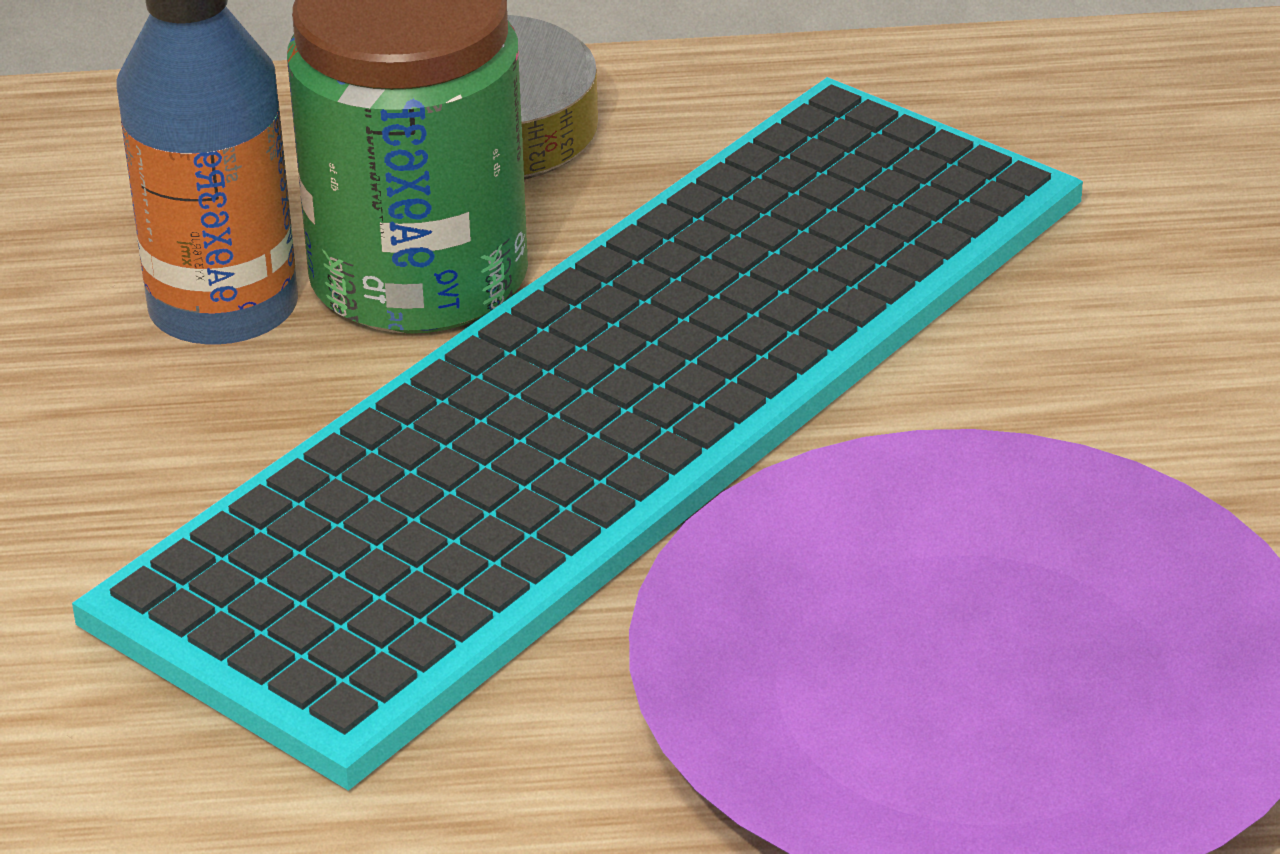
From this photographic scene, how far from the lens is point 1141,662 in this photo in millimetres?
1044

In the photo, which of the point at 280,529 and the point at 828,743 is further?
the point at 280,529

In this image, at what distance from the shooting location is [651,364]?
115.8 cm

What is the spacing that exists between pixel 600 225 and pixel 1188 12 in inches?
12.15

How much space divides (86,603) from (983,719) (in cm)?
30.8

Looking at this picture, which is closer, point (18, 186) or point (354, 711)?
point (354, 711)

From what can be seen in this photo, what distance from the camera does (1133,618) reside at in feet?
3.482

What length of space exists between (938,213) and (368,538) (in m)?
0.290

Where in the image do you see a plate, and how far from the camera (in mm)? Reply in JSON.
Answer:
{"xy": [967, 652], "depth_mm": 1049}

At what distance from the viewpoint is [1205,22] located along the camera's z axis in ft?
4.527

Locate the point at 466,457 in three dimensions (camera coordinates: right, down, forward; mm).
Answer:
(-63, 11, 1115)

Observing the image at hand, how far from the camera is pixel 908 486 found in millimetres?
1103

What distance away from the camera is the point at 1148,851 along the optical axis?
3.135 feet

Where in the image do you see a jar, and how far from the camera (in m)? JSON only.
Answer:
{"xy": [409, 158], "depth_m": 1.147}

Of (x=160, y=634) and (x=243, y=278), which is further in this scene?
(x=243, y=278)

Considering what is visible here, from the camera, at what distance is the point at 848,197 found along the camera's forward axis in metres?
1.249

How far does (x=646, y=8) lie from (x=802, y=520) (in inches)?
66.59

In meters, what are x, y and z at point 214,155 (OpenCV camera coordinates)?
(-0.158, -0.101, 1.148)

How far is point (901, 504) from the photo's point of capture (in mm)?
1099
